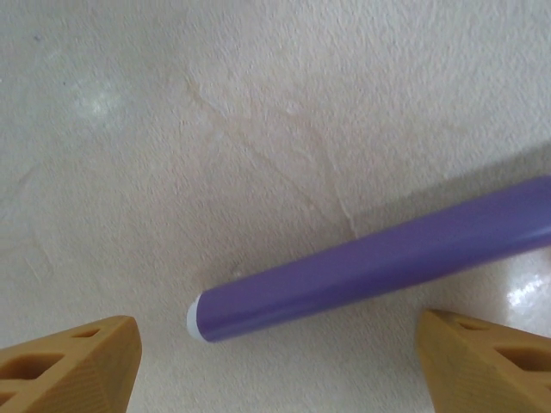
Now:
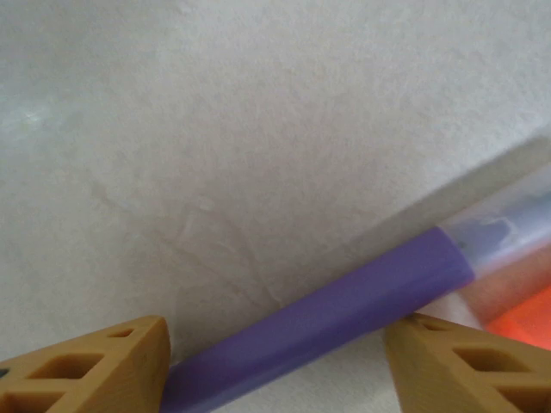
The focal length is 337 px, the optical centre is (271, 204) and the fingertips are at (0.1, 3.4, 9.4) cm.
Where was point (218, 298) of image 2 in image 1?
[288, 208]
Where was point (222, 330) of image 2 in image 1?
[287, 243]
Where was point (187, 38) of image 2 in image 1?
out of view
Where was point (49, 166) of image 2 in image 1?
[152, 62]
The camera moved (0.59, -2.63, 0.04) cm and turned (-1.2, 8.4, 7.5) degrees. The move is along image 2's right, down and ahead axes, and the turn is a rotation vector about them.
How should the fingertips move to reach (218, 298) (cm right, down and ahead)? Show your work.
In image 1: (288, 208)
Lens distortion: small
Without the rotation = (288, 208) rotated by (1.2, -8.4, -7.5) degrees = (239, 202)
Parallax in y = 202 - 298 = -96 px
Pixels from centre = 202 - 204 = -2 px
Depth = (focal length · move down - pixels from centre · move ahead) / parallax = (337 · (-2.63) - (-2) · 0.04) / (-96) = (-886.31 - (-0.08)) / (-96) = -886.23 / (-96) = 9.2 cm
Right of the camera = (x - centre x) · depth / focal length = (218 - 271) · 9.2 / 337 = -1.4 cm
Down from the camera = (y - centre y) · depth / focal length = (298 - 204) · 9.2 / 337 = 2.6 cm
Offset = (right, down, depth) - fingertips = (-1.4, 2.6, 9.2) - (0.1, 3.4, 9.4) = (-1.5, -0.8, -0.2) cm
Between the fingers? yes
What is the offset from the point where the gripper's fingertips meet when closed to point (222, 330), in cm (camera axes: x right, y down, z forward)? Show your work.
In image 1: (287, 243)
Lens distortion: small
Without the rotation = (287, 243) rotated by (1.2, -8.4, -7.5) degrees = (242, 237)
Parallax in y = 237 - 330 = -93 px
Pixels from centre = 237 - 204 = 33 px
Depth = (focal length · move down - pixels from centre · move ahead) / parallax = (337 · (-2.63) - 33 · 0.04) / (-93) = (-886.31 - 1.32) / (-93) = -887.63 / (-93) = 9.5 cm
Right of the camera = (x - centre x) · depth / focal length = (222 - 271) · 9.5 / 337 = -1.4 cm
Down from the camera = (y - centre y) · depth / focal length = (330 - 204) · 9.5 / 337 = 3.6 cm
Offset = (right, down, depth) - fingertips = (-1.4, 3.6, 9.5) - (0.1, 3.4, 9.4) = (-1.5, 0.2, 0.1) cm
Between the fingers? yes
